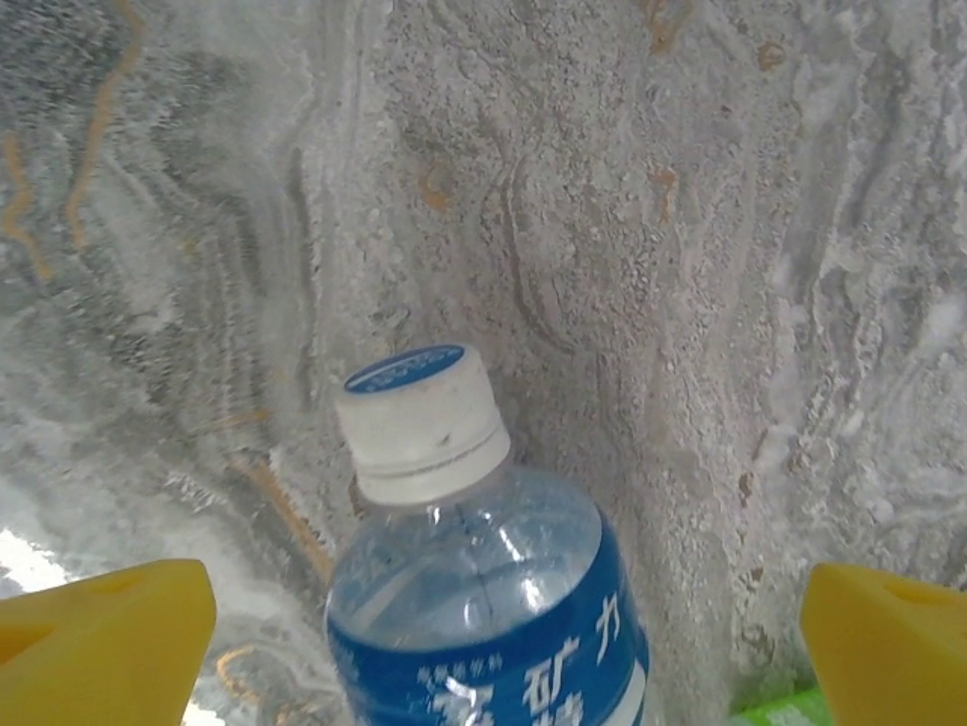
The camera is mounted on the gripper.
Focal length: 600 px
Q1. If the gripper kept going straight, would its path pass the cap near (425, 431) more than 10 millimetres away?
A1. yes

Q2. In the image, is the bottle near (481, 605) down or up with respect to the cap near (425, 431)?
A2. down

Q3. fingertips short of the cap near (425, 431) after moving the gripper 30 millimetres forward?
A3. no

